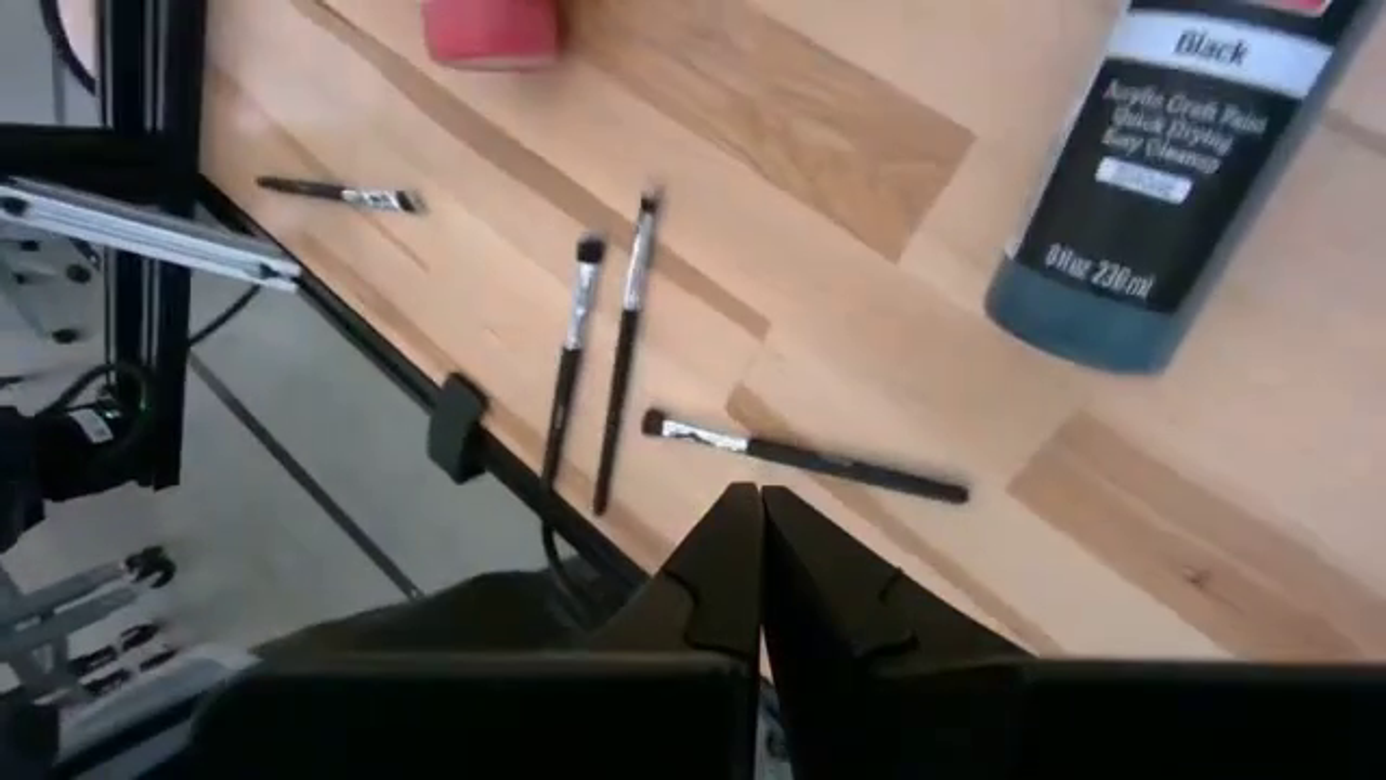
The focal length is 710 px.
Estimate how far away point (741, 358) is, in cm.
27.9
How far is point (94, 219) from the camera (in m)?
0.38
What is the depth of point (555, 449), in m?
0.34
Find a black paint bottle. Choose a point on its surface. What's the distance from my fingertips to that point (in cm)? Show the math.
Where the fingertips would meet: pixel (762, 513), depth: about 10.9 cm
Black paint bottle: pixel (1220, 68), depth: about 14.6 cm
Forward = object depth - fingertip depth = 14.6 - 10.9 = 3.7 cm
Right of the fingertips: about 9.9 cm
Down from the fingertips: about -8.6 cm
Straight-line distance = sqrt(forward^2 + right^2 + down^2) = sqrt(3.7^2 + 9.9^2 + (-8.6)^2) = 13.6 cm
